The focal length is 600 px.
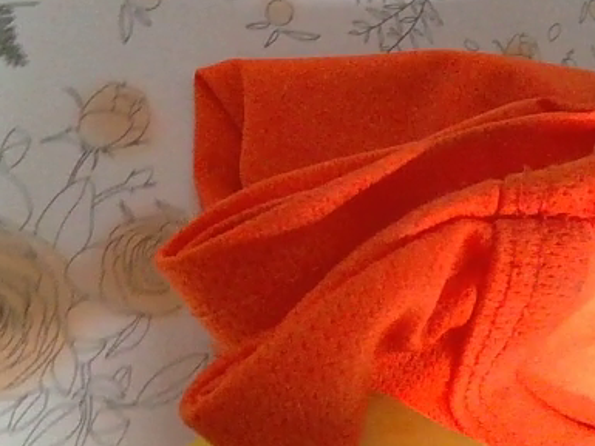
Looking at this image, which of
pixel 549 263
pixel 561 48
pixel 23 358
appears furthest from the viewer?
pixel 561 48

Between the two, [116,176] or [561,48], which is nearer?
[116,176]

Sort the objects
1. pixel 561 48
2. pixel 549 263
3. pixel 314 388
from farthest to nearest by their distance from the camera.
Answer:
pixel 561 48, pixel 549 263, pixel 314 388

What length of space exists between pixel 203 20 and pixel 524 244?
117mm

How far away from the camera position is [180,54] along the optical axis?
0.545 ft

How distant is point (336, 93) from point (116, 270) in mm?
74

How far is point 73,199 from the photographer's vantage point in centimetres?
15.4

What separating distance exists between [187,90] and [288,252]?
97 mm

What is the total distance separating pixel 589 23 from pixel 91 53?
7.13 inches

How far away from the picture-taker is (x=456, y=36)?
0.657 ft

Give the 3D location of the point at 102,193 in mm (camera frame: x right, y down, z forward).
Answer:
(-50, -8, 157)

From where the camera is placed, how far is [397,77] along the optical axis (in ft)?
0.534

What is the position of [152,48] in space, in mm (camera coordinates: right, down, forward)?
(-39, -47, 163)

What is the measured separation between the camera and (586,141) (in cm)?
10.1

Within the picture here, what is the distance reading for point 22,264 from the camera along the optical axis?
0.488 ft

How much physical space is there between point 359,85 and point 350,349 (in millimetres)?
105

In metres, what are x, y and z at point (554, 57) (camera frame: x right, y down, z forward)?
(0.094, -0.061, 0.216)

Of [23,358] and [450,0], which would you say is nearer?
[23,358]

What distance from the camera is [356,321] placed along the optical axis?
74 mm

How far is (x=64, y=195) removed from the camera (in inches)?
6.03

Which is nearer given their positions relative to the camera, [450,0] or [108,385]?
[108,385]

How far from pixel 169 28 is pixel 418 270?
0.377 ft

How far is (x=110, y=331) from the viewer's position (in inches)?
6.11
